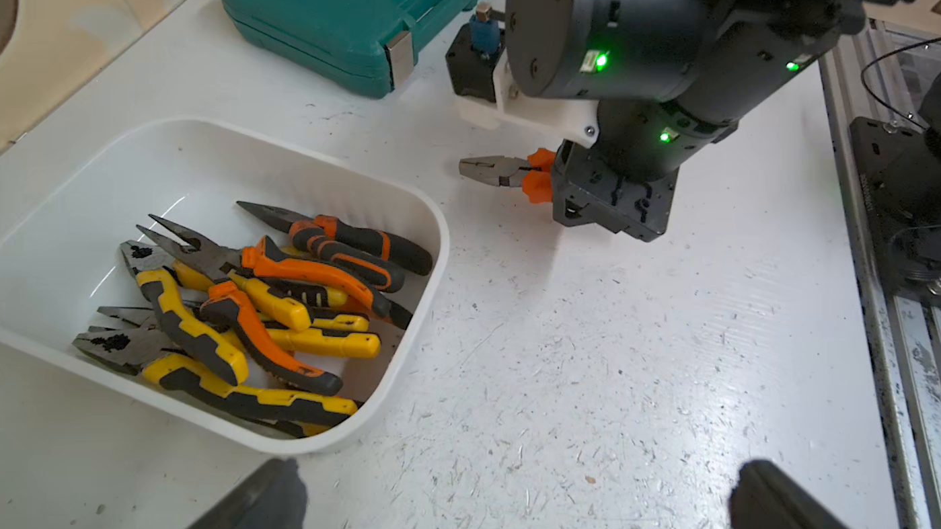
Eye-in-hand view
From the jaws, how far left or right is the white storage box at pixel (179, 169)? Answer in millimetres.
left by 264
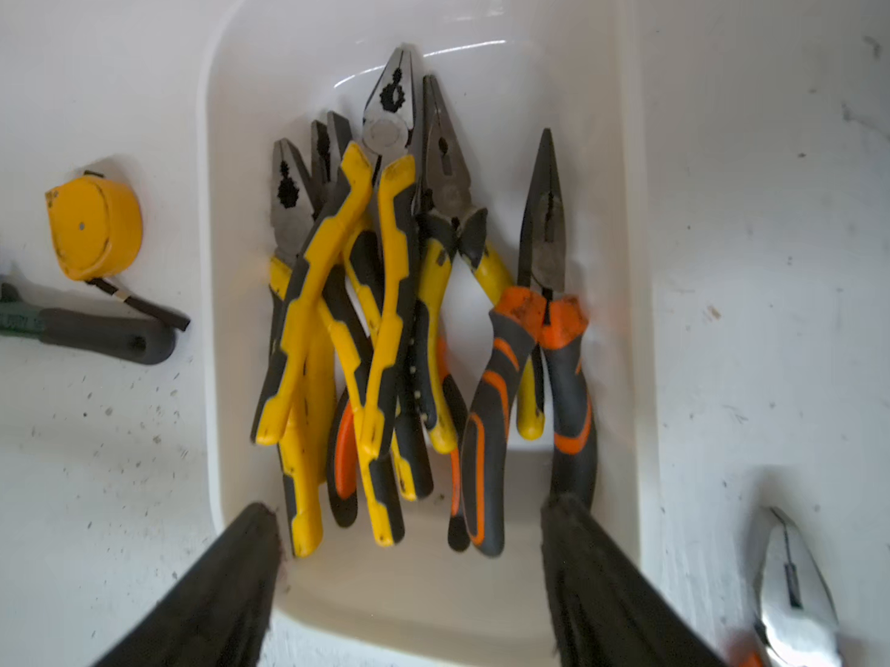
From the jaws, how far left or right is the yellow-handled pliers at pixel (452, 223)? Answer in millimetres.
right by 22
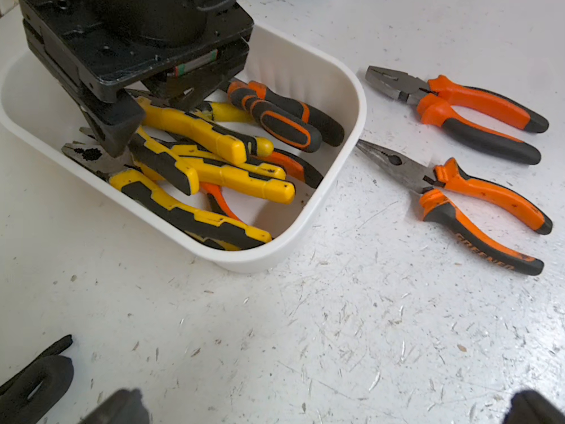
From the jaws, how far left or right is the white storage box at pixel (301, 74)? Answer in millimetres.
left by 22
